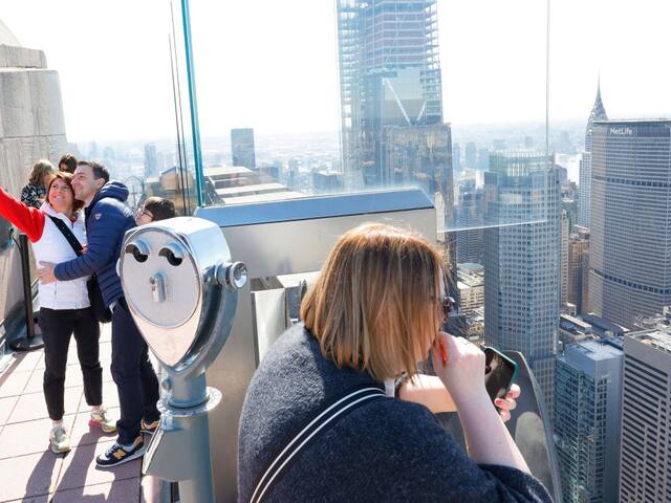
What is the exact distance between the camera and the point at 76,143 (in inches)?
262

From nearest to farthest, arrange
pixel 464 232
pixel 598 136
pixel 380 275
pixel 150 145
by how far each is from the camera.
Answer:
pixel 380 275, pixel 464 232, pixel 150 145, pixel 598 136

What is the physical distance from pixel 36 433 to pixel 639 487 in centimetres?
2082

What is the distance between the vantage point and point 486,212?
7.18ft

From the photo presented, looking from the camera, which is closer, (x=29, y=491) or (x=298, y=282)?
(x=298, y=282)

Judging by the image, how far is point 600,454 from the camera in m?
18.2

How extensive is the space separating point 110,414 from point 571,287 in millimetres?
22099

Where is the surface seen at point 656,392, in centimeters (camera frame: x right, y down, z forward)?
(939, 412, 1823)

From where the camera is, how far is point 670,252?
89.2 ft

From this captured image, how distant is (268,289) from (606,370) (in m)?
17.4

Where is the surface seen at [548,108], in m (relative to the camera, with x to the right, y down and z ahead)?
(0.73, -0.49, 2.14)

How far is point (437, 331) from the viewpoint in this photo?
0.98m

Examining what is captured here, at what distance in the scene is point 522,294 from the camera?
2.59 metres

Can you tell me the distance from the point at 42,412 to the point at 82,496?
103 centimetres

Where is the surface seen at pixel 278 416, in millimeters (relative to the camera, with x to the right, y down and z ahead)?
(-78, 227, 855)

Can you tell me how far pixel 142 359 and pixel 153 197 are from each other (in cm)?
77

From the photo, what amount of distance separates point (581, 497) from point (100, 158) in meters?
17.4

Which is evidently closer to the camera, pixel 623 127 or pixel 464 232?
pixel 464 232

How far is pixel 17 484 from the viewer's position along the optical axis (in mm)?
2693

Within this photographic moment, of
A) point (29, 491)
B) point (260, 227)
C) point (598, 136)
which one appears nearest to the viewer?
point (260, 227)

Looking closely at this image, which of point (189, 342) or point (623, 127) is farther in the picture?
point (623, 127)

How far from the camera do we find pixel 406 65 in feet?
6.63

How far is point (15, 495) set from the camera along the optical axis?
8.58 feet
